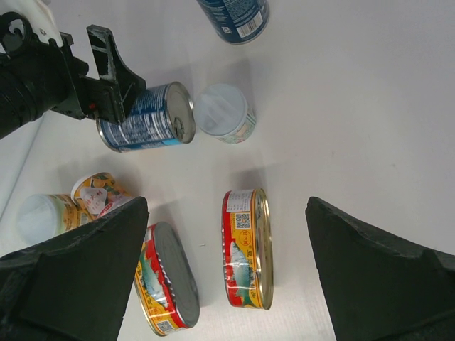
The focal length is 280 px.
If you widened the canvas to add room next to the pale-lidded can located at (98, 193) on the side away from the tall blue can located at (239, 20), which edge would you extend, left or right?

Left

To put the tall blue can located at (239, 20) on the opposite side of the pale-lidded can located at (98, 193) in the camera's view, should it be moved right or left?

Left

